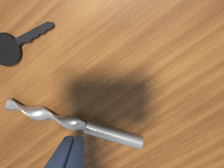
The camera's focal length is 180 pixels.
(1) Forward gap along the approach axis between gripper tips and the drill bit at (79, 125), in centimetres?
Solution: 2.9 centimetres.
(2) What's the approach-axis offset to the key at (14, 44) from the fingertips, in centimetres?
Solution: 3.6 centimetres.
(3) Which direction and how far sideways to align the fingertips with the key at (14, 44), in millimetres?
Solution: 46 millimetres to the left.
